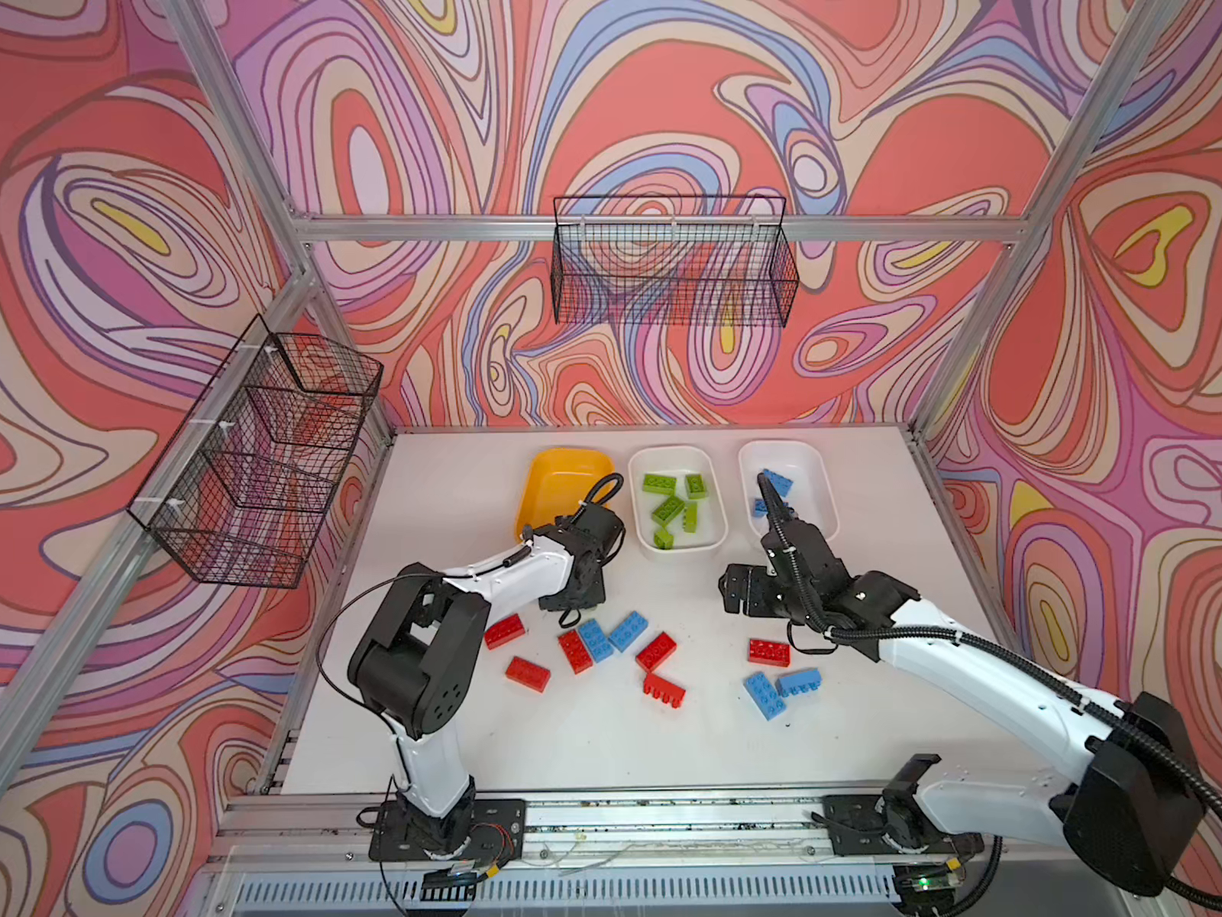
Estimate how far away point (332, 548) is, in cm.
106.9
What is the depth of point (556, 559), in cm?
65.0
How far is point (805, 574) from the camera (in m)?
0.614
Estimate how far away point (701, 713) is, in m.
0.847
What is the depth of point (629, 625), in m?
0.926
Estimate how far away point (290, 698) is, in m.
0.912
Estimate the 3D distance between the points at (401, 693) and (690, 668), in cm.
52.2
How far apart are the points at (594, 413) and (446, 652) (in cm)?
84.1
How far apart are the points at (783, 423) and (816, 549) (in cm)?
71.1
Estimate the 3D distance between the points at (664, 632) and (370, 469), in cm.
75.3
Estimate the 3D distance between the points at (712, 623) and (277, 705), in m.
0.709
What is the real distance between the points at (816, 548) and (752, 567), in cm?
12.6
